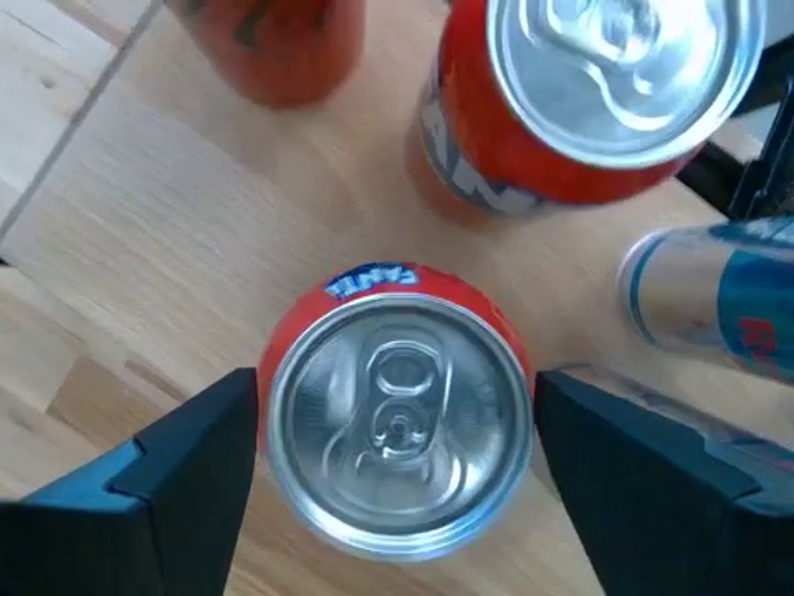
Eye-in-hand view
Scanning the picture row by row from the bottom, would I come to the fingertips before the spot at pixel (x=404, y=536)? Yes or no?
No.

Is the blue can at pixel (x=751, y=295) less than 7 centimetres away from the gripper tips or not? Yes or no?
No.

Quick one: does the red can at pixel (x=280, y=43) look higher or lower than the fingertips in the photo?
Higher.

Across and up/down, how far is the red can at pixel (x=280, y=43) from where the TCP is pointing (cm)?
3.3 centimetres to the left / 7.0 centimetres up.

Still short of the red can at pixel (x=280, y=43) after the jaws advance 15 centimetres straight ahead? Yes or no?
No.

